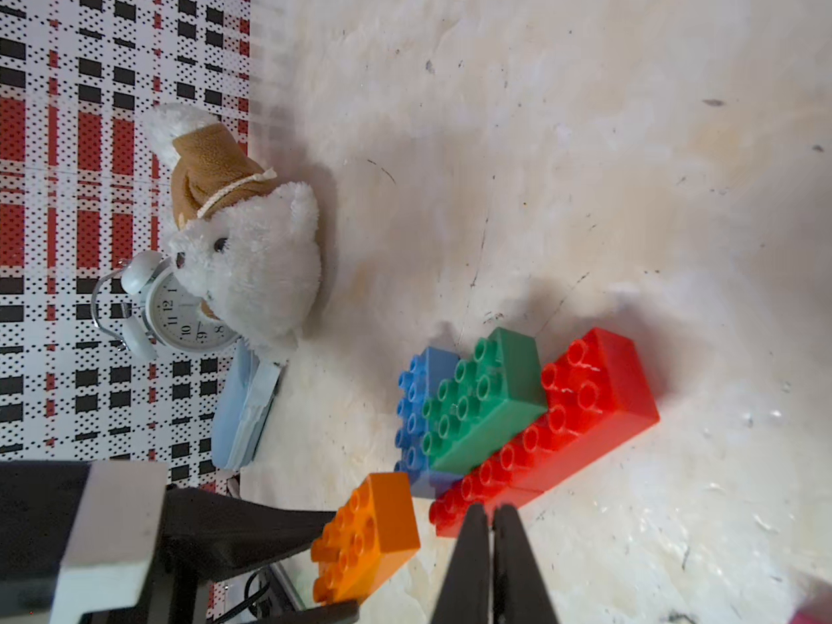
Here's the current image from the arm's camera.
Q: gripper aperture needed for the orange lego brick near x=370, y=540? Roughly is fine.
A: 4 cm
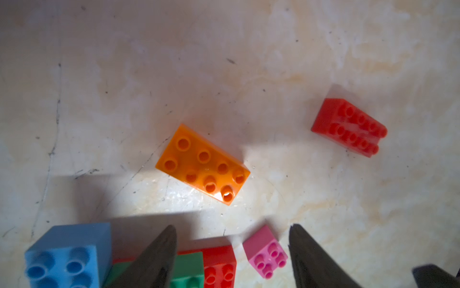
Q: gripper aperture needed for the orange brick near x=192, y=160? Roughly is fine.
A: 3 cm
